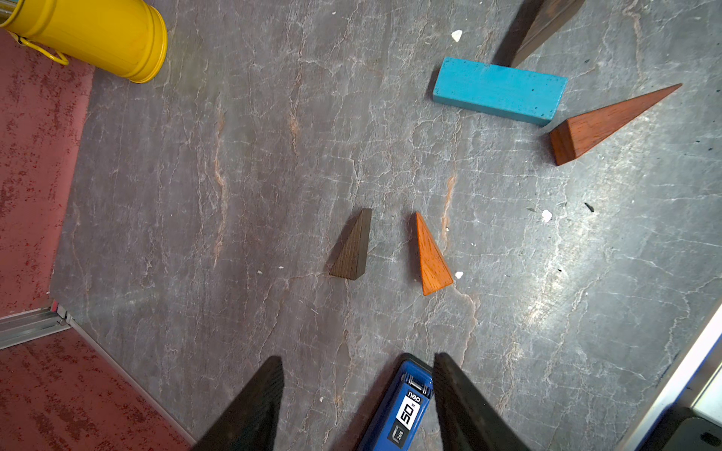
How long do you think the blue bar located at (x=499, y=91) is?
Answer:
0.09 m
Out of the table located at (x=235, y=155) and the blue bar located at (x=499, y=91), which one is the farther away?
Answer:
The table
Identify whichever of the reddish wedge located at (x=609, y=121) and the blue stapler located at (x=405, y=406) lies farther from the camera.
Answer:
The blue stapler
